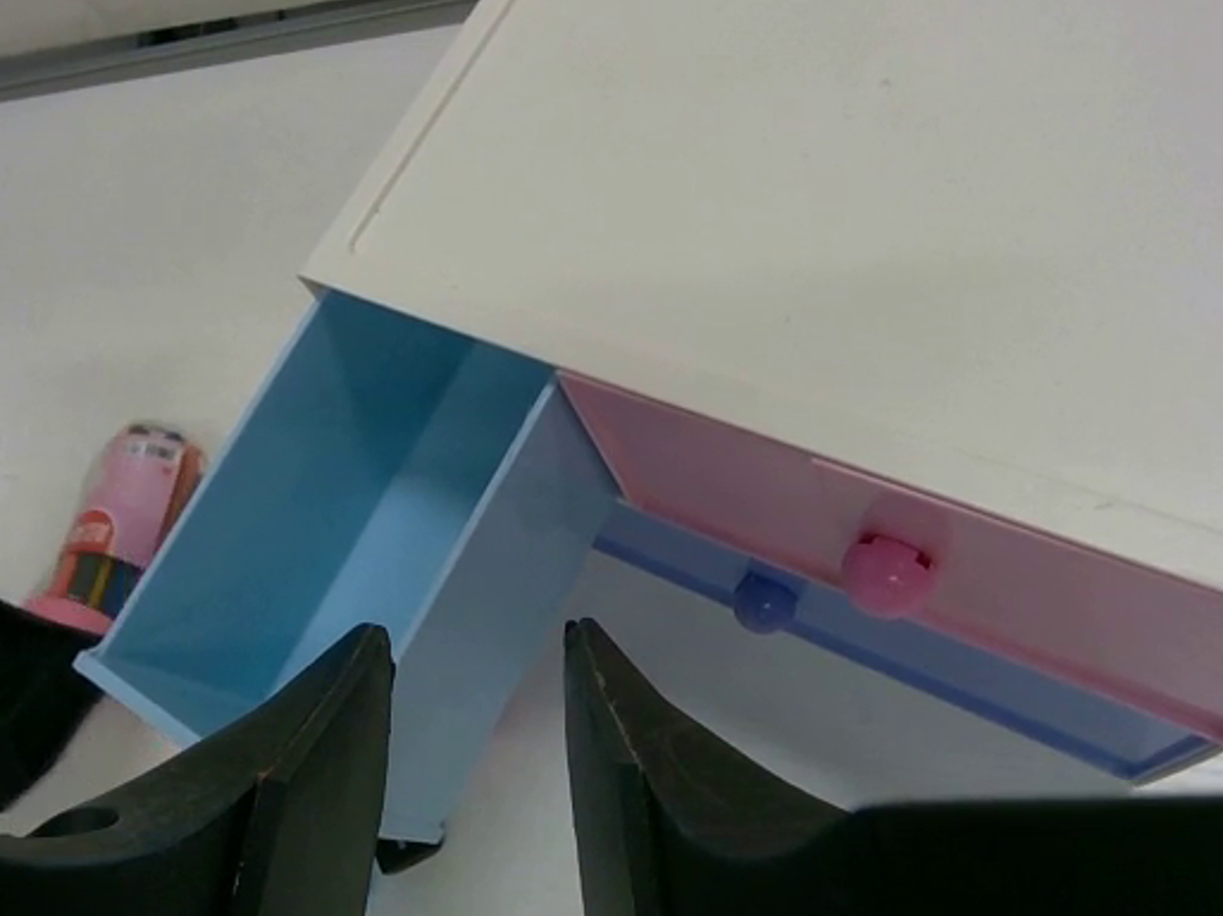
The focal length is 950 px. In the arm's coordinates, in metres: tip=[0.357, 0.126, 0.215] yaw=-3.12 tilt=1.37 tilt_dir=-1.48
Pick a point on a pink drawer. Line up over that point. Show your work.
Pink drawer: pixel (1155, 642)
Spot straight below the gripper: (538, 696)
Gap right in the picture ≈ 0.111 m
Gap up in the picture ≈ 0.008 m
Picture right, in the arm's axes = (cos(yaw), sin(yaw)) = (cos(-3.12), sin(-3.12)) = (-1.000, -0.022)
Picture up, in the arm's axes = (-sin(yaw), cos(yaw)) = (0.022, -1.000)
Move = gap right × picture right + gap up × picture up = 0.111 × (-1.000, -0.022) + 0.008 × (0.022, -1.000) = (-0.111, -0.010) m
Target = tip + move = (0.357, 0.126) + (-0.111, -0.010) = (0.246, 0.116) m
Length of the move = √((-0.111)² + (-0.010)²) = 0.111 m
Already lined up (within 0.02 m)? 0.111 ≥ 0.02, so no
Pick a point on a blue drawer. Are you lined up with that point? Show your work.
Blue drawer: pixel (413, 483)
Spot straight below the gripper: (538, 696)
Gap right in the picture ≈ -0.061 m
Gap up in the picture ≈ 0.096 m
Picture right, in the arm's axes = (cos(yaw), sin(yaw)) = (cos(-3.12), sin(-3.12)) = (-1.000, -0.022)
Picture up, in the arm's axes = (-sin(yaw), cos(yaw)) = (0.022, -1.000)
Move = gap right × picture right + gap up × picture up = -0.061 × (-1.000, -0.022) + 0.096 × (0.022, -1.000) = (0.063, -0.095) m
Target = tip + move = (0.357, 0.126) + (0.063, -0.095) = (0.420, 0.031) m
Length of the move = √(0.063² + (-0.095)²) = 0.114 m
Lined up (within 0.02 m)? 0.114 ≥ 0.02, so no
